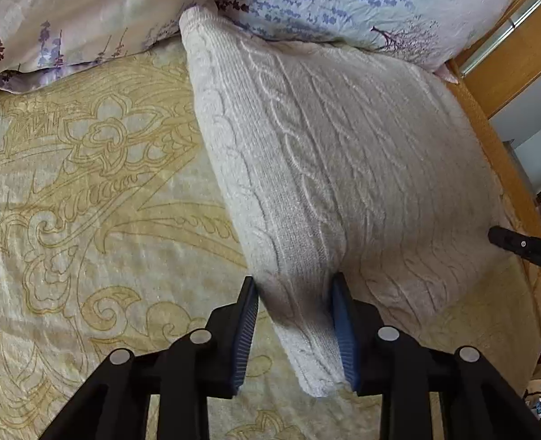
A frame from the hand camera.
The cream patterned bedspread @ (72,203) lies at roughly 12 cm from the camera.
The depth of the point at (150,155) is 15 cm.
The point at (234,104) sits 11 cm from the camera.
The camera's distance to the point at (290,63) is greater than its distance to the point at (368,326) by 6 cm.
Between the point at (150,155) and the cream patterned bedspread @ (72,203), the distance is 5 cm.
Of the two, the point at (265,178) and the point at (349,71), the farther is the point at (349,71).
